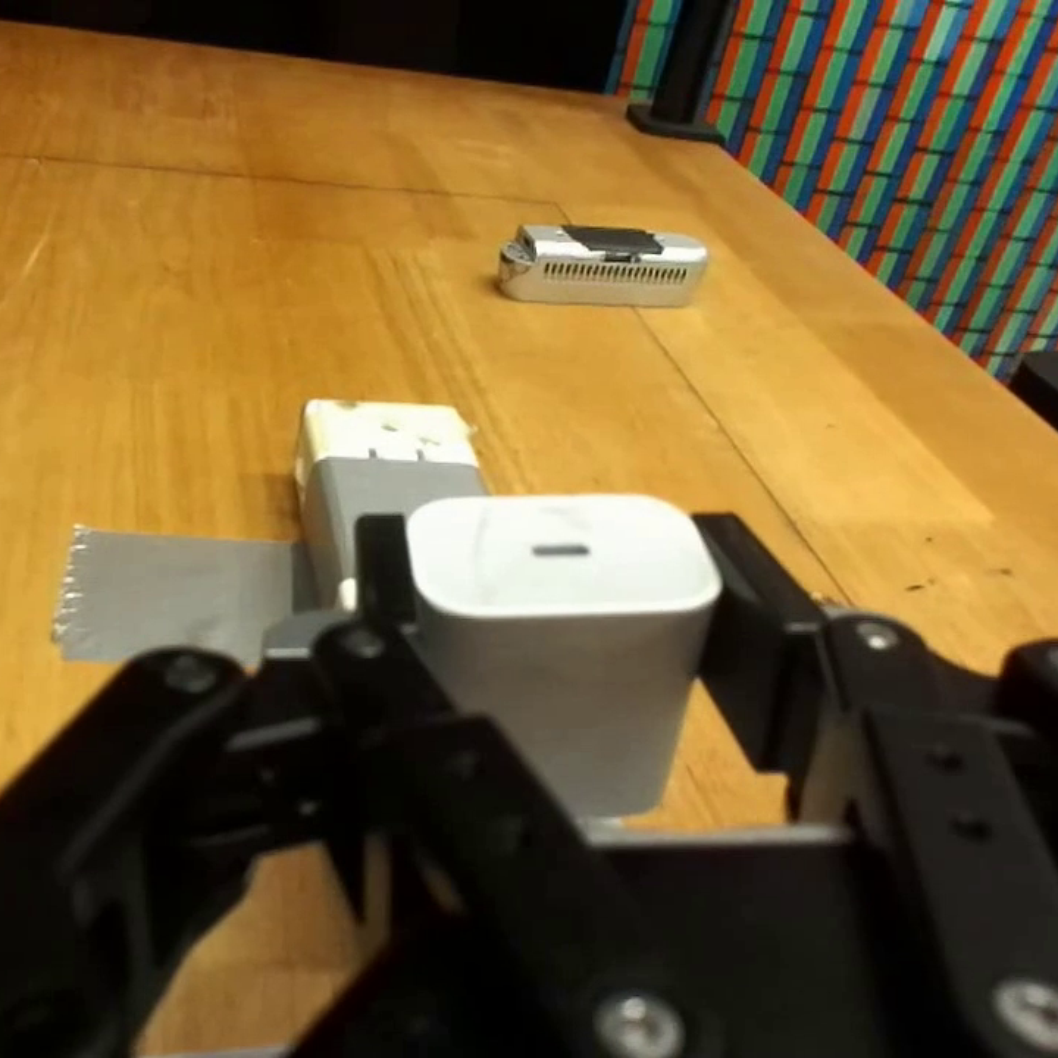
* **the small gray gadget length estimate:** 0.087 m.
* **the small gray gadget aperture needed:** 0.030 m.
